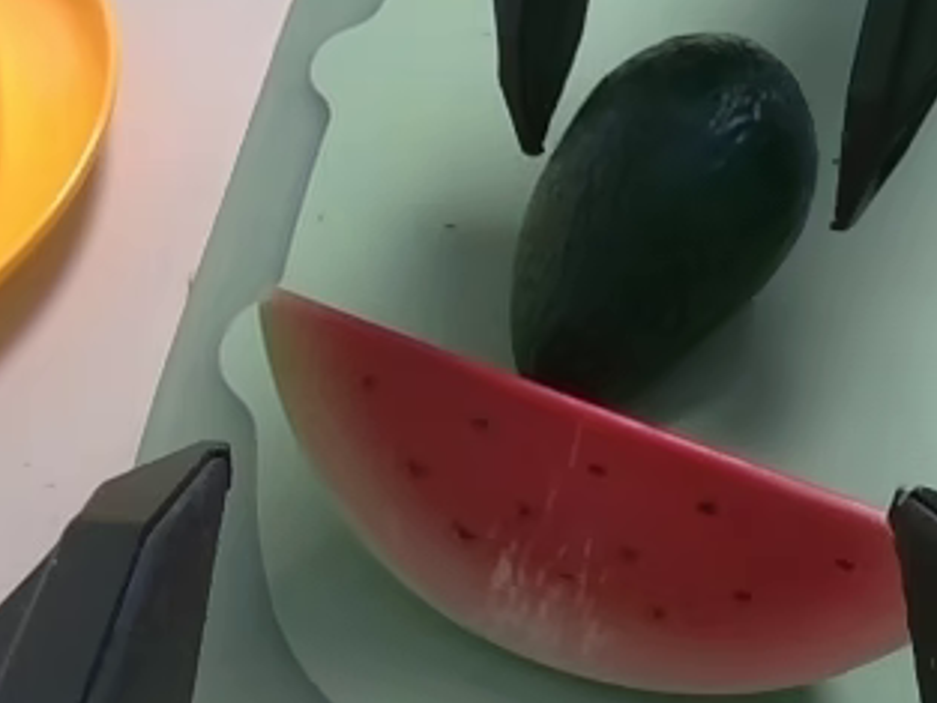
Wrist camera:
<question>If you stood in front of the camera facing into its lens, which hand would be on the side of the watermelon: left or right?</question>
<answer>left</answer>
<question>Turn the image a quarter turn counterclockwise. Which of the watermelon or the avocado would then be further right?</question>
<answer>the watermelon</answer>
